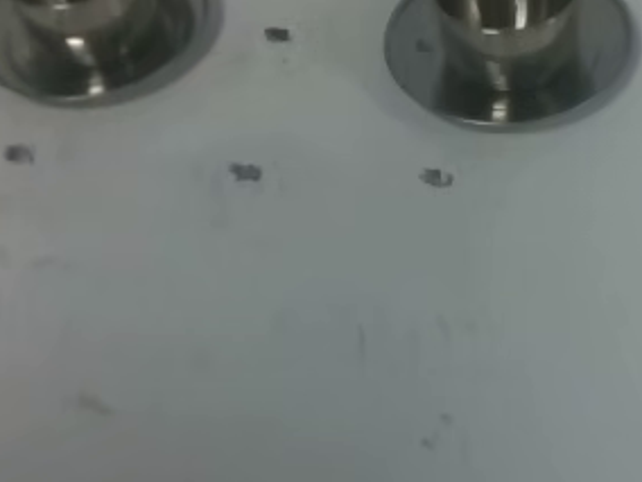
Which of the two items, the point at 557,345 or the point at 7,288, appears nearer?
the point at 557,345

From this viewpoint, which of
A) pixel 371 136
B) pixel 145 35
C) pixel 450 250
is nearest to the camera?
pixel 450 250

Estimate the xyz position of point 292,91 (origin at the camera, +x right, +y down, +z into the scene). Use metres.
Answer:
(-0.011, -0.057, 0.526)

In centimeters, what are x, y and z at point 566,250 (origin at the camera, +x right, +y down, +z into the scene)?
(8.3, 0.3, 45.8)

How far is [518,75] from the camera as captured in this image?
0.490 m

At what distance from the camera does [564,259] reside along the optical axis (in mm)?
455

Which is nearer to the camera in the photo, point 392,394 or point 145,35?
point 392,394

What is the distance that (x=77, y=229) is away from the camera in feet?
1.621

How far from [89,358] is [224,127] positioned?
0.361ft

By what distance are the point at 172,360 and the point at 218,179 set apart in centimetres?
8.1

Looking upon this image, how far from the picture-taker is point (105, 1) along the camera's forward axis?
0.515 meters

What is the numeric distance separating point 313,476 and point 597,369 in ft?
0.313

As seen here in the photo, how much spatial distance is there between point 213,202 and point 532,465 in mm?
157

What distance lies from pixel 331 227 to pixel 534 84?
93 mm

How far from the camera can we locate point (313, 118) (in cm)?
51.6

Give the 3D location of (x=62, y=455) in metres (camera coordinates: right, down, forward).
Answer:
(-0.080, 0.067, 0.433)

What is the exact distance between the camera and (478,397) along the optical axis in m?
0.424

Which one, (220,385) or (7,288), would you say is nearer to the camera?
(220,385)

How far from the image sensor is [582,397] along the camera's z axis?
419 mm

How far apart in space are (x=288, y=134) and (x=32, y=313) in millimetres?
114

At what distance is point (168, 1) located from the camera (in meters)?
0.554

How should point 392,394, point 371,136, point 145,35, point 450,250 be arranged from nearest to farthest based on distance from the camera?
point 392,394 < point 450,250 < point 371,136 < point 145,35

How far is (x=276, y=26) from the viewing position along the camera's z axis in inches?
21.77
